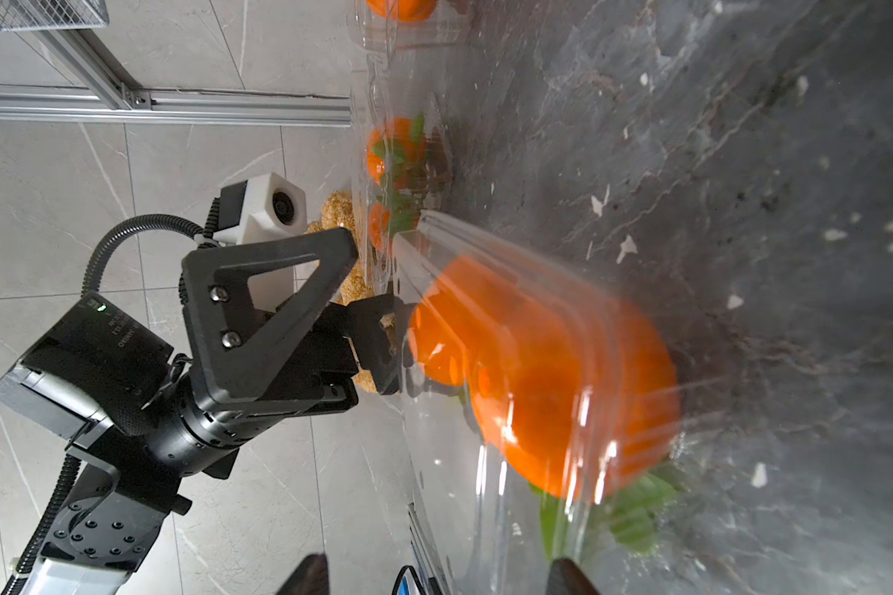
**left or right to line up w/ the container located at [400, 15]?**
Measured against the claw, the container located at [400, 15] lies left.

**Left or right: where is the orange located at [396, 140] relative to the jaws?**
To reach the orange located at [396, 140], the hand has to go left.

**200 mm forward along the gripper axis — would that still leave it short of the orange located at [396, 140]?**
yes

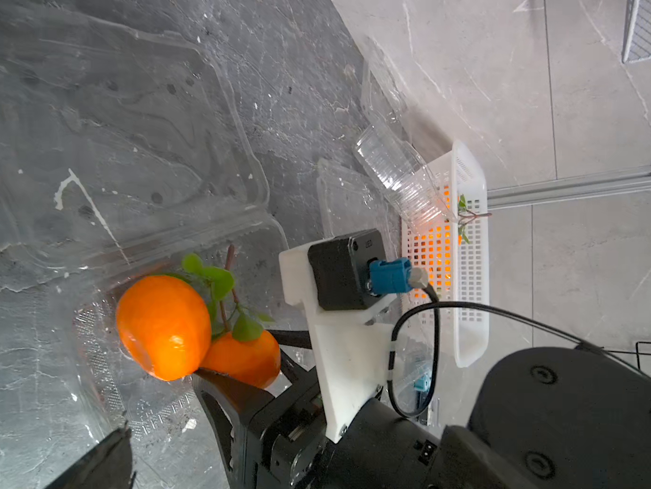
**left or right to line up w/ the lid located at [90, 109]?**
Measured against the claw, the lid located at [90, 109] lies left.

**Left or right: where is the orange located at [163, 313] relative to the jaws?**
To reach the orange located at [163, 313], the hand has to go left.

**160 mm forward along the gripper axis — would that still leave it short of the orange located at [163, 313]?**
no

